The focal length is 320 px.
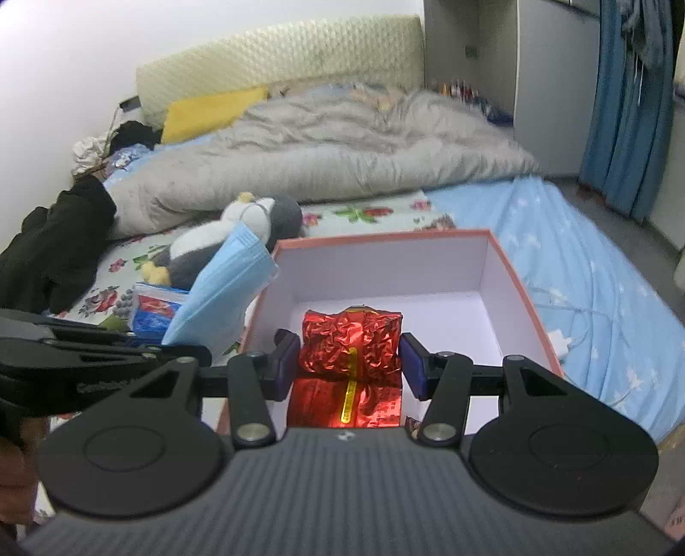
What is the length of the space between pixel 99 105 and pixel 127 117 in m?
0.278

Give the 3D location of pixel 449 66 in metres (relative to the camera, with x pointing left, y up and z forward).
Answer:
(-0.665, 1.285, 1.713)

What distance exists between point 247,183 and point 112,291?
0.407 meters

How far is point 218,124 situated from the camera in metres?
1.494

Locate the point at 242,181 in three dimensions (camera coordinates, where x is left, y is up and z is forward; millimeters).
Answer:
(247, 192, 704)

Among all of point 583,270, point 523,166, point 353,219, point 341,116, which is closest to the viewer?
point 583,270

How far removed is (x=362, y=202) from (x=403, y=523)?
28.16 inches

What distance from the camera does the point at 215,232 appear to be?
0.505 metres

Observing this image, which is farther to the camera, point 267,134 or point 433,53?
point 433,53

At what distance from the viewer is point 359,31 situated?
1516 millimetres

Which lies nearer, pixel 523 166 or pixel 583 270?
pixel 583 270

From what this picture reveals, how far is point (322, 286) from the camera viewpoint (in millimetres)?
487

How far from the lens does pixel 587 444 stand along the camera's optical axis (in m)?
0.042

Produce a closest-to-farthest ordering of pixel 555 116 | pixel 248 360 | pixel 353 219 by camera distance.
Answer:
pixel 248 360, pixel 353 219, pixel 555 116

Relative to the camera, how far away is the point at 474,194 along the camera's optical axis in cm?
72.2

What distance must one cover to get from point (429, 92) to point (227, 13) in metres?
1.364

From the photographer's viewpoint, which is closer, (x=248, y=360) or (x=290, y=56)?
(x=248, y=360)

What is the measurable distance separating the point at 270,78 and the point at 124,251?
1448 mm

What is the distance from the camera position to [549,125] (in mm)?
1588

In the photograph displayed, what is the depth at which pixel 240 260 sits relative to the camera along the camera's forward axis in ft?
0.659

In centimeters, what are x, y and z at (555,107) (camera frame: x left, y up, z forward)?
(-130.7, 98.0, 150.9)

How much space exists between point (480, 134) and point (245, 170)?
0.730 m

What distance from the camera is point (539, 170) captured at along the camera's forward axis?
0.826 meters
